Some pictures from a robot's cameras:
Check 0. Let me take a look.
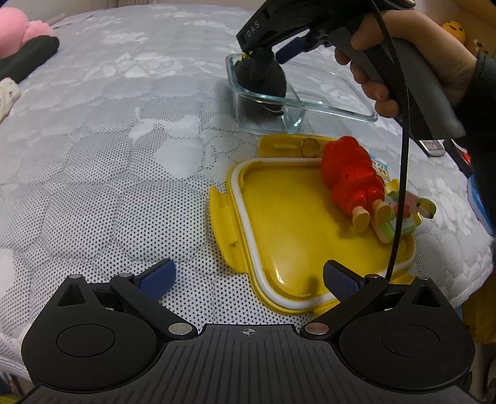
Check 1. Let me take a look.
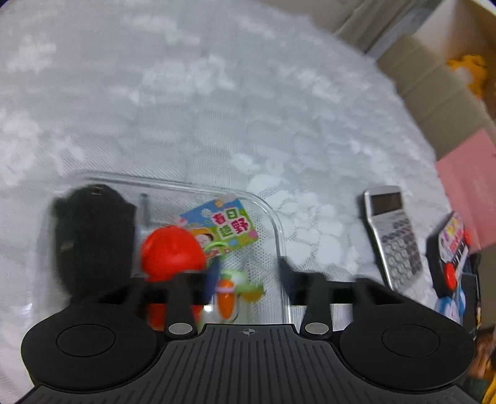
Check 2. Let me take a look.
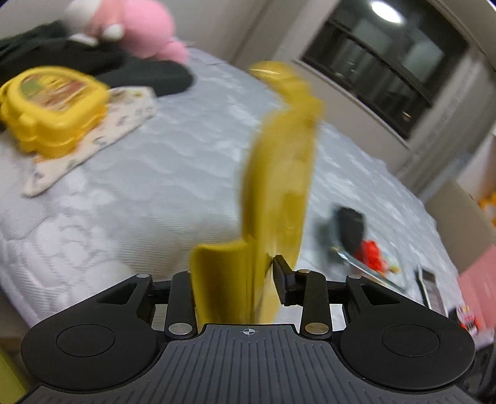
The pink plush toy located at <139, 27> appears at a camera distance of 46.2cm.
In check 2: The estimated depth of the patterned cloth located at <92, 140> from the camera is 26.1cm.
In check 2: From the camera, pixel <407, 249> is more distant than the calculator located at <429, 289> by 13.2cm.
